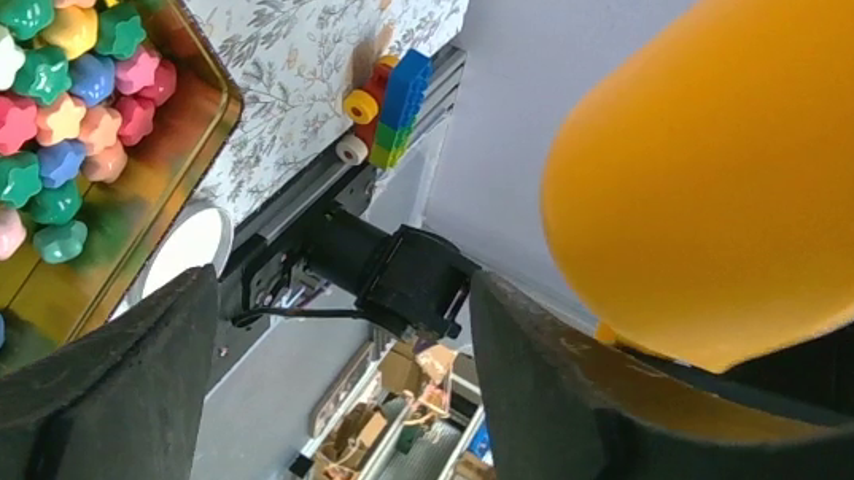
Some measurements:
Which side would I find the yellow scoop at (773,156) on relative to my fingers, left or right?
Right
